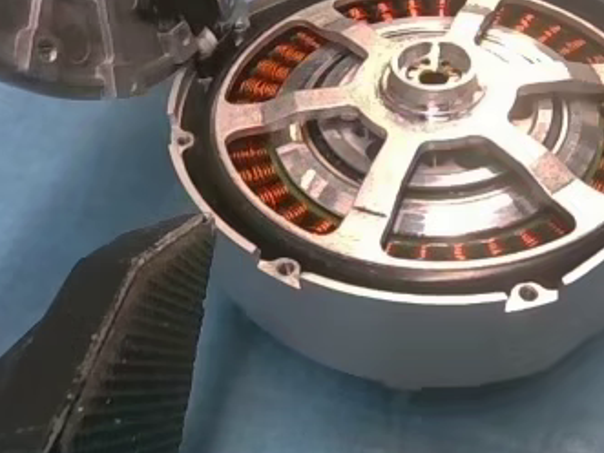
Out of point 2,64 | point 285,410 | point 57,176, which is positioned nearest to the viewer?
point 2,64

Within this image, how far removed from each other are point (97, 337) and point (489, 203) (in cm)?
6.7

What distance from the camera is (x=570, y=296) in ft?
0.326

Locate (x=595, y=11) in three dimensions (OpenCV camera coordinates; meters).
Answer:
(0.059, -0.043, 0.137)

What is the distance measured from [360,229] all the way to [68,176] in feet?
0.286

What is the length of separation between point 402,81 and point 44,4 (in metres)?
0.059

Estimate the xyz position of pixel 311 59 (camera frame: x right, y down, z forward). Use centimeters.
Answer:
(0.2, -3.4, 14.2)

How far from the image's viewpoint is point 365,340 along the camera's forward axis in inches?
4.19

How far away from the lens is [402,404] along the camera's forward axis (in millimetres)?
125

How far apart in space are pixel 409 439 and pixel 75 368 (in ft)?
0.226

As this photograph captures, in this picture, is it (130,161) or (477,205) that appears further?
(130,161)

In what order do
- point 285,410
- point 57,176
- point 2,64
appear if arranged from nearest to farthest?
point 2,64, point 285,410, point 57,176

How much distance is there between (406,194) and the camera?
117 mm

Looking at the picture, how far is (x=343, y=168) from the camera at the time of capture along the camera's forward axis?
12.3 centimetres

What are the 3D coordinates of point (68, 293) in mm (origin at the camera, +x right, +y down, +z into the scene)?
(-24, 7, 79)

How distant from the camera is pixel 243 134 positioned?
5.07 inches

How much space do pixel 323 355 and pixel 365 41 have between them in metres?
0.063

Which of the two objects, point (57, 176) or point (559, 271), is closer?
point (559, 271)

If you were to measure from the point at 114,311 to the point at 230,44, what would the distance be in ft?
0.271

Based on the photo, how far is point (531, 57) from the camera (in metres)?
0.133

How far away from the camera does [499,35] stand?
13.9 cm

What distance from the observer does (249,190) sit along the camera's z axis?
119 millimetres

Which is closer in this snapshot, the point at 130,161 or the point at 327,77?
the point at 327,77
